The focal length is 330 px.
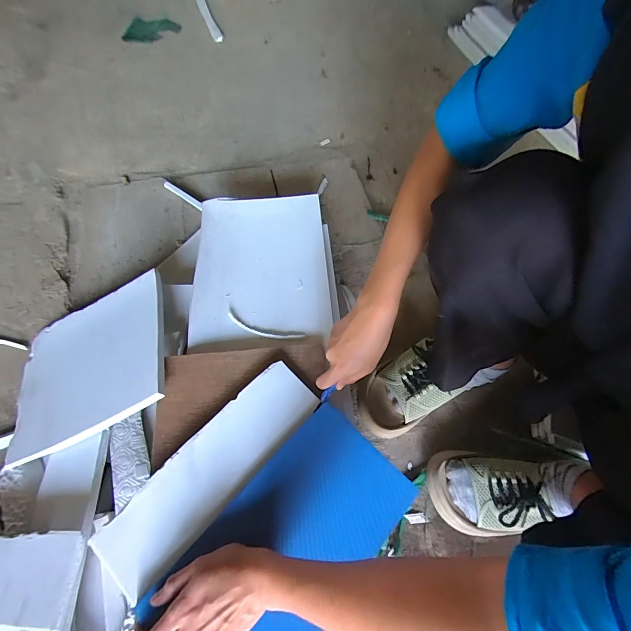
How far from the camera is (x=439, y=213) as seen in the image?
258 mm

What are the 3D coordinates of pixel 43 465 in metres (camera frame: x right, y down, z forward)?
(-0.363, 0.200, 0.439)

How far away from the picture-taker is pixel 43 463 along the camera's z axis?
440 mm

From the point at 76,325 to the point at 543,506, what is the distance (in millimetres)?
718

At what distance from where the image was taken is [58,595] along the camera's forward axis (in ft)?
1.103

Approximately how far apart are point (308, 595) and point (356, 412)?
28.0cm

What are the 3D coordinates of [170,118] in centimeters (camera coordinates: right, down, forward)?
(-37.2, -50.8, 84.6)

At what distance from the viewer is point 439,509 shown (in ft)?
1.487

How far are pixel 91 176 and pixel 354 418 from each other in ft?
2.495

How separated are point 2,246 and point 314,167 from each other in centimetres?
65.7

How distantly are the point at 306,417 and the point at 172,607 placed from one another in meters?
0.221

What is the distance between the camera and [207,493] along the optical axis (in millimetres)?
379

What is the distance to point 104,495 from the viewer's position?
42.3 centimetres

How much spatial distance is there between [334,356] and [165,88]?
991 mm

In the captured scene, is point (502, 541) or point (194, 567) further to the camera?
point (502, 541)

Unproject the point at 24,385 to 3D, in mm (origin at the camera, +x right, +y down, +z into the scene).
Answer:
(-444, 107, 500)

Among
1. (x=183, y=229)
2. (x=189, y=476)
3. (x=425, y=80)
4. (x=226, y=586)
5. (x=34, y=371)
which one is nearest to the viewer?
(x=226, y=586)

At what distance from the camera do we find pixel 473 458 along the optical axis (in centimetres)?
47.0

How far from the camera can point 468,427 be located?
52.6 centimetres

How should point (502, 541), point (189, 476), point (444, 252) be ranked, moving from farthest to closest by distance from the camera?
point (502, 541), point (189, 476), point (444, 252)

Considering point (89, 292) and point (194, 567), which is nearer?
point (194, 567)

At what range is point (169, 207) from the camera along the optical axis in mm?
696

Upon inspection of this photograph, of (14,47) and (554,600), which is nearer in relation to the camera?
(554,600)
